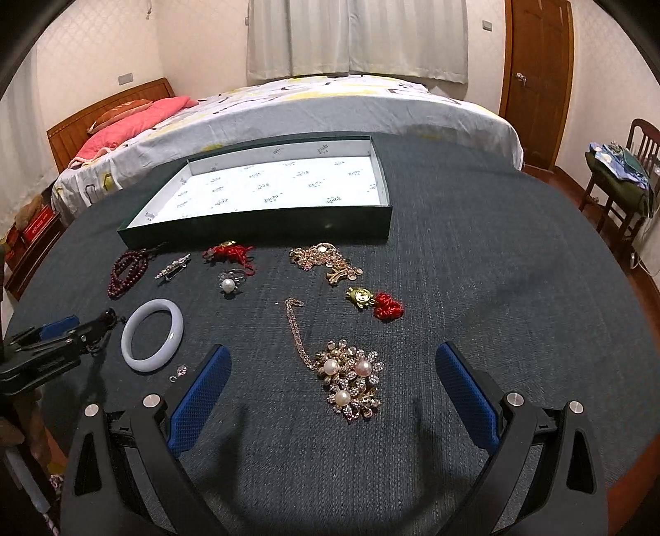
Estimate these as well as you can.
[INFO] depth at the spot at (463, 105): 513 mm.
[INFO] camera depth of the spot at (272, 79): 1478 mm.
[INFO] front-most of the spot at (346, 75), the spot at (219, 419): The spot at (219, 419).
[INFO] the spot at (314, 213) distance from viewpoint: 216 mm.
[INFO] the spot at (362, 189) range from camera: 296 mm.
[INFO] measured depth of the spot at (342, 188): 299 mm.
